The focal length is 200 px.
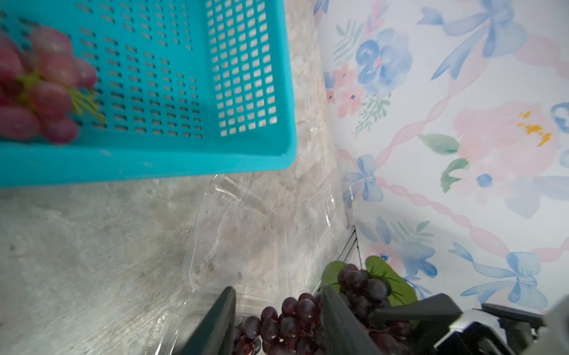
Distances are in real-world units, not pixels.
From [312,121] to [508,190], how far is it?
1.542 feet

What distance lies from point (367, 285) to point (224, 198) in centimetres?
18.7

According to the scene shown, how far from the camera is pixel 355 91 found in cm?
58.7

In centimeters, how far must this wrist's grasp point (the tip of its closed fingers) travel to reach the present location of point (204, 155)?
8.7

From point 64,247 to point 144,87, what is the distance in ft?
0.465

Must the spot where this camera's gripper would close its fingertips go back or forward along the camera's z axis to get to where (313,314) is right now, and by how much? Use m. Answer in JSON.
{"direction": "forward", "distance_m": 0.072}

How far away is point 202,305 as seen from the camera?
0.226 m

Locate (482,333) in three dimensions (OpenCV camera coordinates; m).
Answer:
(0.151, 0.106, 0.148)

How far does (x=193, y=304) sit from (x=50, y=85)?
0.692ft

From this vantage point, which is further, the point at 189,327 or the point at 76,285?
the point at 189,327

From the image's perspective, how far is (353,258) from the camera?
642mm

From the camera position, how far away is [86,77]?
0.141 meters

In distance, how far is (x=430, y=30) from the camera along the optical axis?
0.471 metres

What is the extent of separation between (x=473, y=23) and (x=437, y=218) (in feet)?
1.414

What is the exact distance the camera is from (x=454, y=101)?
0.473 metres

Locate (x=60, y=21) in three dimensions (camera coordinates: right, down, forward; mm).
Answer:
(-167, -114, 151)

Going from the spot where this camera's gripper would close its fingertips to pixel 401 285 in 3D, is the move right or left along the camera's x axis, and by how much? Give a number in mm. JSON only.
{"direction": "right", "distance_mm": 122}

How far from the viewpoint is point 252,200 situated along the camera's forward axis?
11.98 inches

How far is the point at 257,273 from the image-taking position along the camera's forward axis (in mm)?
301

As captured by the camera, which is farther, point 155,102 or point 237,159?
point 155,102

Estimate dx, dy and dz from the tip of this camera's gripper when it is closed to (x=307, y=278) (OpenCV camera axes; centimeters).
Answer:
(5.5, 13.8, 31.7)

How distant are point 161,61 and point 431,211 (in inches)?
26.18

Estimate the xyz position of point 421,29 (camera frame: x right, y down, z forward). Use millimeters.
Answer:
(341, -343, 479)

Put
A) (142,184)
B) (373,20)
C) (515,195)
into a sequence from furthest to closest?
(373,20) > (515,195) > (142,184)

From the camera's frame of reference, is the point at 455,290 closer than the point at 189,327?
No

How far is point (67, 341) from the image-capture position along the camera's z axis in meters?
0.143

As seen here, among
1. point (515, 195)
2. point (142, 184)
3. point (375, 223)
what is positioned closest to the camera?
point (142, 184)
